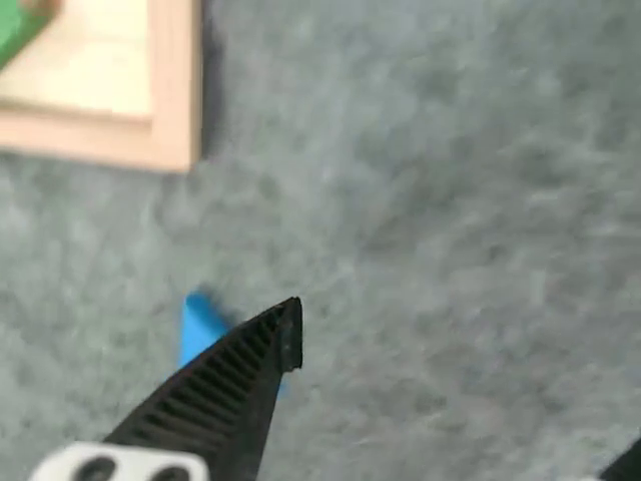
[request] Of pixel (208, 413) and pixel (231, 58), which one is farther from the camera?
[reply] Seen from the camera, of pixel (231, 58) and pixel (208, 413) the further one is pixel (231, 58).
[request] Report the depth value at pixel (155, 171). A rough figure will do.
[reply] From where the picture was taken, pixel (155, 171) is about 14 centimeters away.
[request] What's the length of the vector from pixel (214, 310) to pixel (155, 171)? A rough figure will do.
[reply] The straight-line distance between pixel (214, 310) and pixel (155, 171) is 5 centimeters.
